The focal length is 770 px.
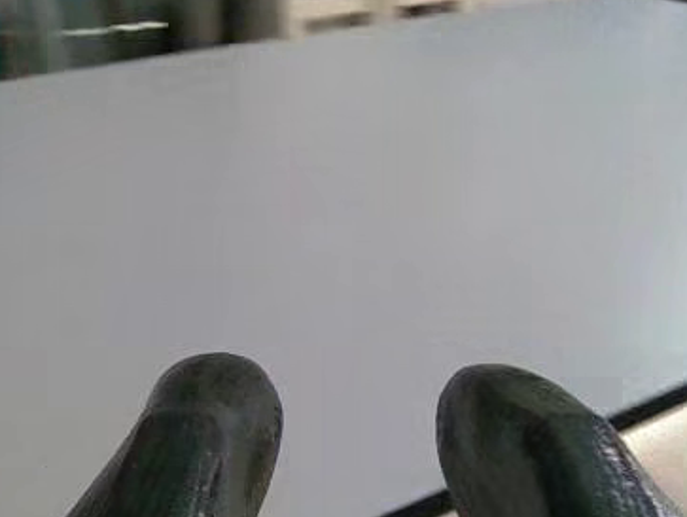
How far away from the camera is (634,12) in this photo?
0.945 meters

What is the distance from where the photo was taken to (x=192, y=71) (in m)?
0.843

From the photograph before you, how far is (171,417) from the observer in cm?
7.6

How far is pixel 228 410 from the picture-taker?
0.265 feet

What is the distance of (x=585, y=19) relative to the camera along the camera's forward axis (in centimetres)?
92.9

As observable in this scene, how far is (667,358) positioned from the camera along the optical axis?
331 mm

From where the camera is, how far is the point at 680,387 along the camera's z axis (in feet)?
1.036

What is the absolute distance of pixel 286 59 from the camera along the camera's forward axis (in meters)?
0.860

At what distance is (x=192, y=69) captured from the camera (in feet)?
2.781
